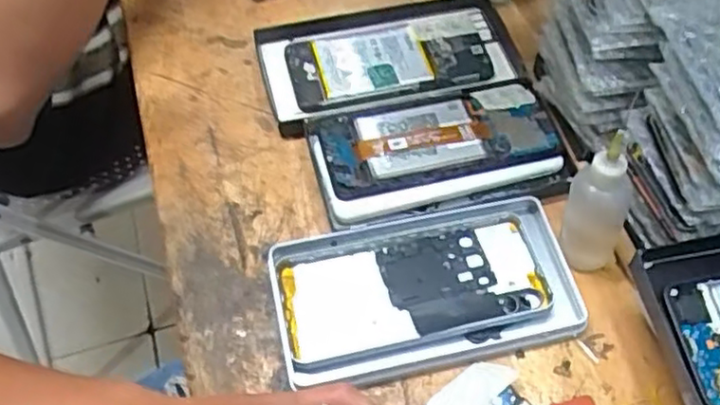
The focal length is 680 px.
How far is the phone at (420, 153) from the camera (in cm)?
47.8
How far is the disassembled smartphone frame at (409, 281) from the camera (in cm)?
42.4
